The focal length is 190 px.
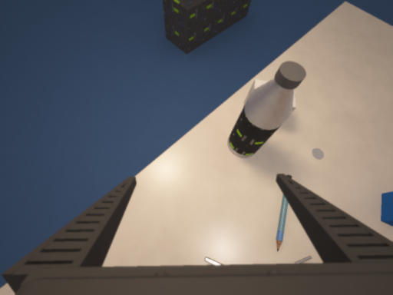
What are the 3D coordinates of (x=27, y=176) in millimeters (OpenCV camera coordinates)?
(-882, 155, 984)

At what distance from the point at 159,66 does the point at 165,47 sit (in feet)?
0.67

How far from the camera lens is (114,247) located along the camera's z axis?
0.971 ft

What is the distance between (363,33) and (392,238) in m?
0.58

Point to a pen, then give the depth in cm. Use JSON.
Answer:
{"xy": [281, 221], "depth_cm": 32.0}

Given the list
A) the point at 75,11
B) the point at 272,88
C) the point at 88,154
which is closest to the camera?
the point at 272,88

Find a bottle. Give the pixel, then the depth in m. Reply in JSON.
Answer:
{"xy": [265, 111], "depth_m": 0.243}

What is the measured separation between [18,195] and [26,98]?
616 mm

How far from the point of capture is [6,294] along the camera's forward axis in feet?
0.86

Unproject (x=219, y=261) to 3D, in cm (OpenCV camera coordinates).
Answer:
(3.7, 18.1, 29.8)

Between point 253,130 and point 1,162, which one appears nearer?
point 253,130

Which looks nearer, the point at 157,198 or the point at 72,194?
the point at 157,198

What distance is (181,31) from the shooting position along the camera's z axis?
1297 mm

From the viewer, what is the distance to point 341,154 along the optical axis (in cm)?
39.2

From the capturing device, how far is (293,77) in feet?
0.67

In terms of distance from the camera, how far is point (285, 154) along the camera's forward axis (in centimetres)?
38.3

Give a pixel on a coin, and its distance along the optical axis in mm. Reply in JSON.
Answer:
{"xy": [318, 153], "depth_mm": 386}

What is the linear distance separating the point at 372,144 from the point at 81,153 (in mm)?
1212

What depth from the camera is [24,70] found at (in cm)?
126.2

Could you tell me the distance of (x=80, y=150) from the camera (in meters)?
1.06
